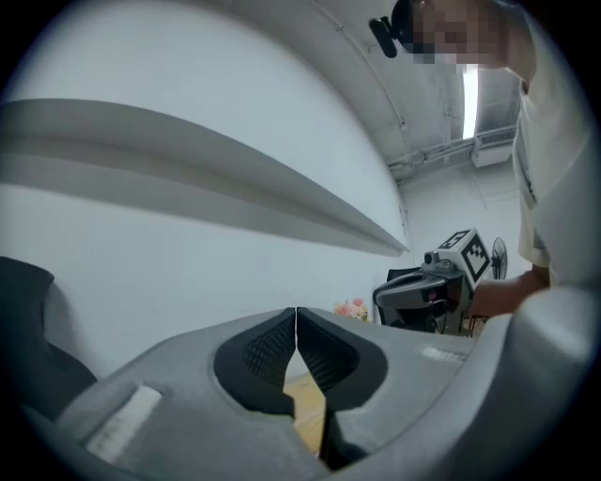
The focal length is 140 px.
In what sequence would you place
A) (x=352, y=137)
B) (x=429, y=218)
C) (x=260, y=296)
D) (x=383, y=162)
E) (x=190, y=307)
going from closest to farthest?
(x=190, y=307), (x=260, y=296), (x=352, y=137), (x=383, y=162), (x=429, y=218)

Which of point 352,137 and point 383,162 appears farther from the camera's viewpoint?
point 383,162

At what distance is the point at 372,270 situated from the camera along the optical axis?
114.6 centimetres

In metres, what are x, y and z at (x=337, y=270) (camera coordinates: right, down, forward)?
(0.212, 0.176, 0.762)

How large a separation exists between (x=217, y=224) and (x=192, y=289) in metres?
0.194

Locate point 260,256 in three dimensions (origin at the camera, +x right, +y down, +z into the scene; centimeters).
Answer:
(-12.9, 6.1, 46.1)

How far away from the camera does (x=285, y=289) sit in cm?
50.6

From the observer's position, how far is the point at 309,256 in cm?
62.2

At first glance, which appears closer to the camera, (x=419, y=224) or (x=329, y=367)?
(x=329, y=367)

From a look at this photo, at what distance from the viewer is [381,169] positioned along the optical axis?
1644 mm

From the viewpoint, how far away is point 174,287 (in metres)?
0.274

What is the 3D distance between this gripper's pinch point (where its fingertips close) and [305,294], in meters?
0.494

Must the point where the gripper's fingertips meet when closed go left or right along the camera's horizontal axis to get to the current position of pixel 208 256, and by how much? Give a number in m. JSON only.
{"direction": "left", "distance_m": 0.258}

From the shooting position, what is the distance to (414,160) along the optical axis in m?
2.329

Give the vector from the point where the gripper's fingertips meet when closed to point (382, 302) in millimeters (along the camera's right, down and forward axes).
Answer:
(111, 39, 67)

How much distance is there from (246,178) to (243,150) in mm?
128

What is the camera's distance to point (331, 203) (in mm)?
615

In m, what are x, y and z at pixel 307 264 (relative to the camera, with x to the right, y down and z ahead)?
(0.035, 0.112, 0.606)

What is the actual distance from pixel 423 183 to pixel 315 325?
14.599 feet

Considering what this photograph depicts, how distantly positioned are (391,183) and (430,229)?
200.0 centimetres

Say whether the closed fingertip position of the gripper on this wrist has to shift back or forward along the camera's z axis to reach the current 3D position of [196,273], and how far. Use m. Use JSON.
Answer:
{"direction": "forward", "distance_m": 0.210}

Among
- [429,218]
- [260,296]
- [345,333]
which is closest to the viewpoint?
[345,333]

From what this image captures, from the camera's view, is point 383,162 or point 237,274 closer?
point 237,274

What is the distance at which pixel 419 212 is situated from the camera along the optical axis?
2.962m

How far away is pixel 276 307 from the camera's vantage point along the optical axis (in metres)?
0.465

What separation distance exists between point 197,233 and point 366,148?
1.625 meters

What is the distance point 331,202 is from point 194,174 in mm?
526
